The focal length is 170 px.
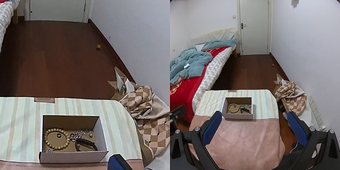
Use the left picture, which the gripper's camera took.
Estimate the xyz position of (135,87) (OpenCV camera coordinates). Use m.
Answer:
(0.357, 0.014, 1.189)

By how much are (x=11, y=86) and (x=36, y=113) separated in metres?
0.79

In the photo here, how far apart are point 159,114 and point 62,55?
1.11 meters

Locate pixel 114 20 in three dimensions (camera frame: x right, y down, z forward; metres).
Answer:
(0.354, -0.688, 1.761)

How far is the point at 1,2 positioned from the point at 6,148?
1468mm

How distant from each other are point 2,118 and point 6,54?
122.9cm

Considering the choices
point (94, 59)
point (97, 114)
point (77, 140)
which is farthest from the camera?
point (94, 59)

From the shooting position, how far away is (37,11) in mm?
2226

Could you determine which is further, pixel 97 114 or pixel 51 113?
pixel 97 114

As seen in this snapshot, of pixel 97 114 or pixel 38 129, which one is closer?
pixel 38 129

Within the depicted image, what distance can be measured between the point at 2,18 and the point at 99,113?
1030 mm

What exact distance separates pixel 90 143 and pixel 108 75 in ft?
3.83

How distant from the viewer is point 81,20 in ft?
8.18

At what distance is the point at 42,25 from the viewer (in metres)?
2.19

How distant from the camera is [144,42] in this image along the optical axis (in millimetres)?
1316

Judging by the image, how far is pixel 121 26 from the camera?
5.385 feet

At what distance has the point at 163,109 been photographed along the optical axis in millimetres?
931

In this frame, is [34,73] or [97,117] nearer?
[97,117]

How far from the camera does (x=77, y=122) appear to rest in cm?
51.0

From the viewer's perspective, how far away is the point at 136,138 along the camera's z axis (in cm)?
57.5

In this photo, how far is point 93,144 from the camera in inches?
18.94

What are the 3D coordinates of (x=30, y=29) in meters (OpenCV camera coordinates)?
(-0.651, -0.726, 2.056)

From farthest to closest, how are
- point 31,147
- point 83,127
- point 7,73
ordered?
1. point 7,73
2. point 83,127
3. point 31,147
